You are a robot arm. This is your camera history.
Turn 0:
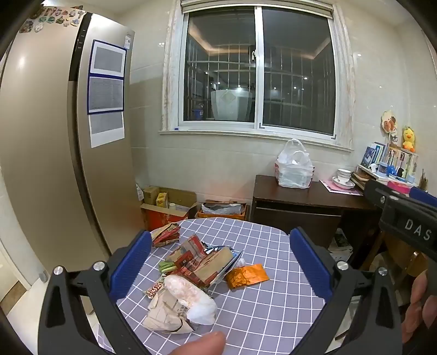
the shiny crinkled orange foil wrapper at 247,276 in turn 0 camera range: 361 millimetres.
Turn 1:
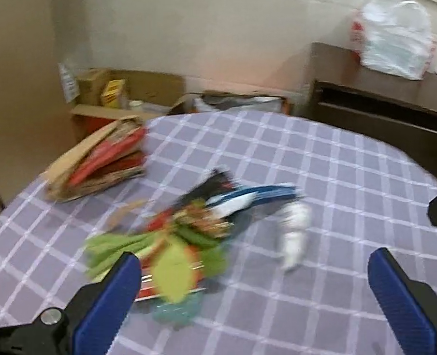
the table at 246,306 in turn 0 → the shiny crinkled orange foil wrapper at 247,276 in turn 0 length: 84 millimetres.
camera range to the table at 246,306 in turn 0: 287 millimetres.
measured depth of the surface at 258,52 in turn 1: 1084 millimetres.
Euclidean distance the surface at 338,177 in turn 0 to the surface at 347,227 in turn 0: 460 millimetres.
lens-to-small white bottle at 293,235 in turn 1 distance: 237 millimetres.
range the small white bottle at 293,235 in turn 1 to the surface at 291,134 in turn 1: 180 millimetres.
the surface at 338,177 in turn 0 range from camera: 1081 millimetres.
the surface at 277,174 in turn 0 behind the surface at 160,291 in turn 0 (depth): 834 millimetres.
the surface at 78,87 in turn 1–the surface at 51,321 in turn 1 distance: 1304 millimetres.
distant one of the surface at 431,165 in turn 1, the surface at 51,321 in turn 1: The surface at 431,165 in turn 1.
